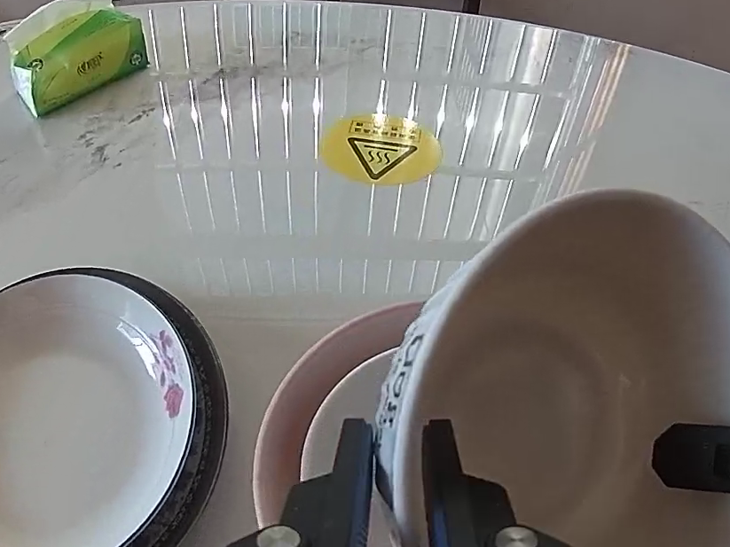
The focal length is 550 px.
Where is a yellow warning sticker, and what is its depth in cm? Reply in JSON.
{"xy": [379, 148], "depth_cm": 43.3}
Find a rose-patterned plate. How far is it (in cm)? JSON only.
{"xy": [48, 421], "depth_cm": 24.2}
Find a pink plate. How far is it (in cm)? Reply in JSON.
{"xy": [288, 391], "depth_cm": 20.0}
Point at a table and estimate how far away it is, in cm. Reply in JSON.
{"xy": [581, 102], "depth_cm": 53.0}
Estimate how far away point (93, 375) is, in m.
0.261
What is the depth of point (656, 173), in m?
0.463
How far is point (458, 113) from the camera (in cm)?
48.2
